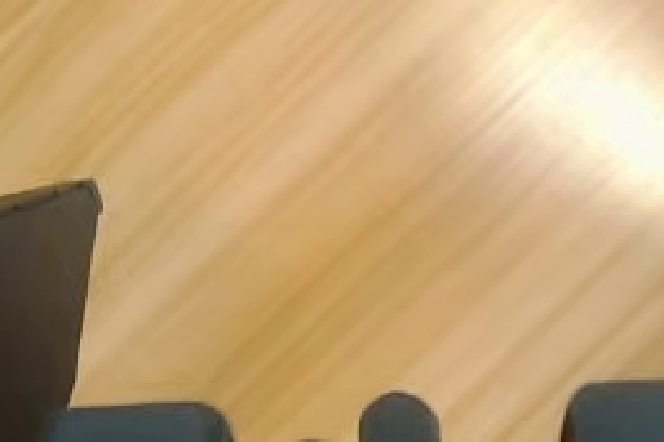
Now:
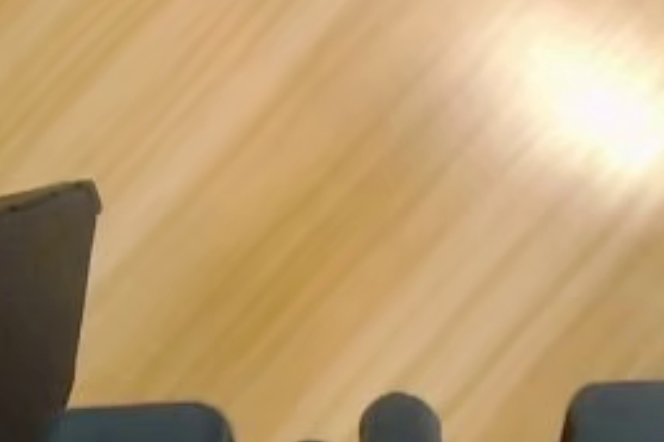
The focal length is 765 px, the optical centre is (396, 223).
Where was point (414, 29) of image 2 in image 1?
[509, 57]
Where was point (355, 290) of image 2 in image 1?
[429, 309]
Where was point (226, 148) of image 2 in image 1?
[316, 160]
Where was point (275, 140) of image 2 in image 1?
[364, 156]
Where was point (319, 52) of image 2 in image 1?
[415, 72]
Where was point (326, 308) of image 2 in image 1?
[400, 325]
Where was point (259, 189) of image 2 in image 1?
[345, 203]
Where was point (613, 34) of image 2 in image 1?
out of view
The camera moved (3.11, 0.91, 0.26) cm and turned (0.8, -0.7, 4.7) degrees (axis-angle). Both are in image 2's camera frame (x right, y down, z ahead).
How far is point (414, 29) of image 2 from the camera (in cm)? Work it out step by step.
Same point in image 1: (509, 57)
Lens distortion: small
With the camera's turn undone = (509, 57) rotated by (-0.8, 0.7, -4.7) degrees = (505, 59)
Disparity in x = 505 - 414 = 91 px
Pixels from centre = 505 - 396 = 109 px
Depth = (focal length * move right - pixels from centre * move ahead) / disparity = (765 * 3.11 - 109 * 0.26) / 91 = (2379.15 - 28.34) / 91 = 2350.81 / 91 = 25.8 cm
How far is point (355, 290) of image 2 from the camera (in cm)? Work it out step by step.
Same point in image 1: (429, 309)
Lens distortion: small
With the camera's turn undone = (429, 309) rotated by (-0.8, 0.7, -4.7) degrees = (446, 316)
Disparity in x = 446 - 355 = 91 px
Pixels from centre = 446 - 396 = 50 px
Depth = (focal length * move right - pixels from centre * move ahead) / disparity = (765 * 3.11 - 50 * 0.26) / 91 = (2379.15 - 13) / 91 = 2366.15 / 91 = 26.0 cm
